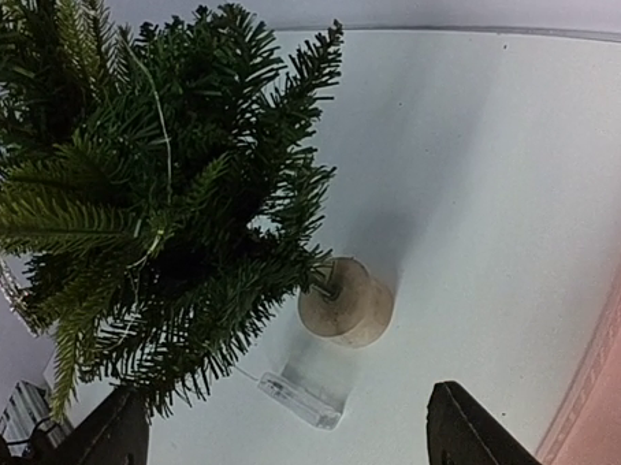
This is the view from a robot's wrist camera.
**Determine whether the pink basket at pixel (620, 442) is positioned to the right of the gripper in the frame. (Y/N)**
Y

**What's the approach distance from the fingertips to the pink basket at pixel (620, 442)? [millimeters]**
67

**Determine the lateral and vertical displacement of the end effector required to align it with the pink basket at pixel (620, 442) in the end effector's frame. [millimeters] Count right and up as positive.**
238, -192

